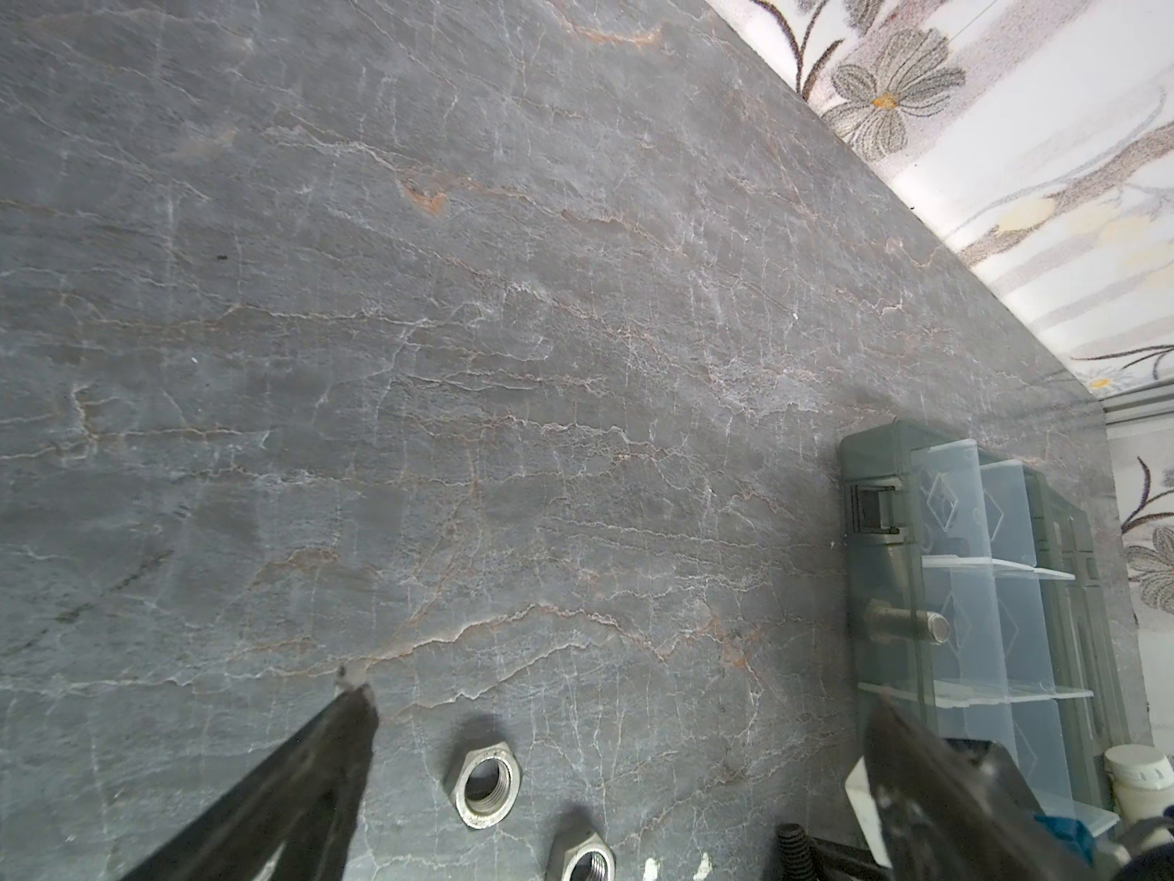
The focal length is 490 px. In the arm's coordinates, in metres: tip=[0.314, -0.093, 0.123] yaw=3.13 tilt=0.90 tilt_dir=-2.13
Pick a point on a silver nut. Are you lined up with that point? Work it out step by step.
Silver nut: pixel (480, 796)
Spot straight below the gripper: (453, 649)
Error right in the image ~ 0.013 m
Error up in the image ~ -0.048 m
Image right, in the arm's axes = (cos(yaw), sin(yaw)) = (cos(3.13), sin(3.13)) = (-1.000, 0.012)
Image up, in the arm's axes = (-sin(yaw), cos(yaw)) = (-0.012, -1.000)
Move = error right * image right + error up * image up = 0.013 * (-1.000, 0.012) + (-0.048) * (-0.012, -1.000) = (-0.012, 0.048) m
Target = tip + move = (0.314, -0.093) + (-0.012, 0.048) = (0.302, -0.045) m
Distance to move = sqrt((-0.012)**2 + 0.048**2) = 0.049 m
Lined up (within 0.02 m)? 0.049 >= 0.02, so no
